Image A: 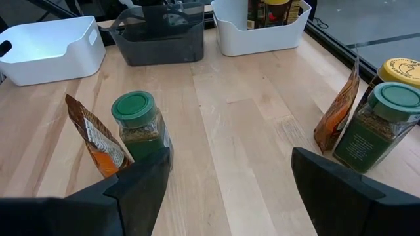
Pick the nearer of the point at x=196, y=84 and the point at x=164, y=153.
point at x=164, y=153

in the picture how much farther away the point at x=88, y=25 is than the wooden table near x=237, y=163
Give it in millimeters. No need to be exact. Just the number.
168

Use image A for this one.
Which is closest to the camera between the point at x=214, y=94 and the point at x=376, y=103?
point at x=376, y=103

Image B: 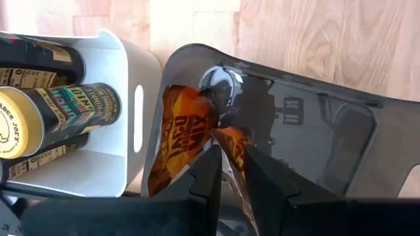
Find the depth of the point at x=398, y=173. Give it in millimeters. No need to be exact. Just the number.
208

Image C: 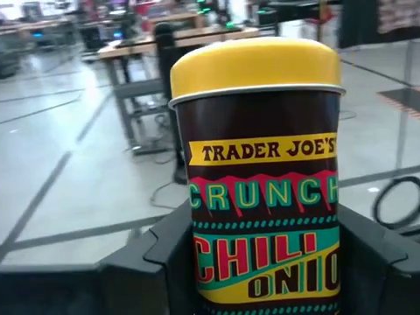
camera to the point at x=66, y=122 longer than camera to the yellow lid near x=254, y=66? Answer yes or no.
yes

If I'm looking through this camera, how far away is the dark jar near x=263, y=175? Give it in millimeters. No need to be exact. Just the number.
66

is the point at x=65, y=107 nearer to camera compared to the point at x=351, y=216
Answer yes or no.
no

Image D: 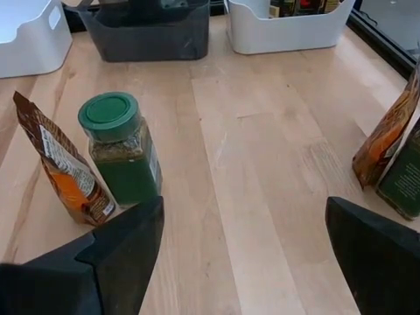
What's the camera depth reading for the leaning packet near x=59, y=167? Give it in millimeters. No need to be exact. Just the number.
202

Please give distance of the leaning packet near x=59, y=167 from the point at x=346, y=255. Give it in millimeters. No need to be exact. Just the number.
188

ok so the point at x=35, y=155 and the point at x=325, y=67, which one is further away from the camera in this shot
point at x=325, y=67

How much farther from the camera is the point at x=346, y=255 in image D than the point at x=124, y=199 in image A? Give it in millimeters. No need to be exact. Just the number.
29

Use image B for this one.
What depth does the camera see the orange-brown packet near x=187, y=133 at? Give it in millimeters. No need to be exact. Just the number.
162

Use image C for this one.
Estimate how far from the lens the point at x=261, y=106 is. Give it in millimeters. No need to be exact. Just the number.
64

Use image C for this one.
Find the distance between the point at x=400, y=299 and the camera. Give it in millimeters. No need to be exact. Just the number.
52

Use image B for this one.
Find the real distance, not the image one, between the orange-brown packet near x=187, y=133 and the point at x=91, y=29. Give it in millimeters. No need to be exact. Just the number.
176

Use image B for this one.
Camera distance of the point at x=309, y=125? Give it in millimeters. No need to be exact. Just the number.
214

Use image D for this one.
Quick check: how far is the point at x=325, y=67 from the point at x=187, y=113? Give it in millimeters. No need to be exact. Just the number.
227

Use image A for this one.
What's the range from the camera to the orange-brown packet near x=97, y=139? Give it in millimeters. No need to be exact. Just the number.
212

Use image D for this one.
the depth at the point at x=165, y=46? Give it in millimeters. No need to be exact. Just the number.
443

